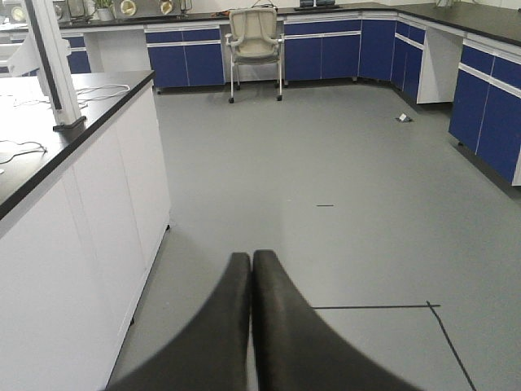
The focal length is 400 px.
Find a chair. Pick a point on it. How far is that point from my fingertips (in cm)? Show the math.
Where the fingertips would meet: pixel (251, 278), depth ~ 12.0 cm
Chair: pixel (254, 37), depth ~ 380.2 cm
Ahead = object depth - fingertip depth = 380.2 - 12.0 = 368.2 cm
Right of the fingertips ~ 3.3 cm
Down from the fingertips ~ -135.9 cm
Straight-line distance = sqrt(ahead**2 + right**2 + down**2) = sqrt(368.2**2 + 3.3**2 + (-135.9)**2) = 392.5 cm
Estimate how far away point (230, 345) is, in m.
0.075
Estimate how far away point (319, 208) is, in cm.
216.1
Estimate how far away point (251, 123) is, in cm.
349.4
